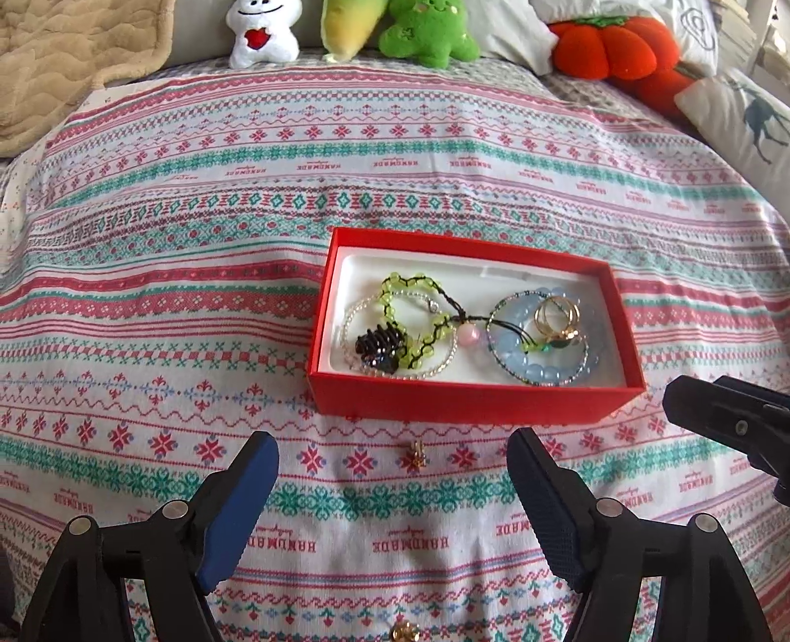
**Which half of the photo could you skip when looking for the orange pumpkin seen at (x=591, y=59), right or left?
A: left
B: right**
A

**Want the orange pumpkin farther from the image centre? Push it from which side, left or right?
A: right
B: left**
B

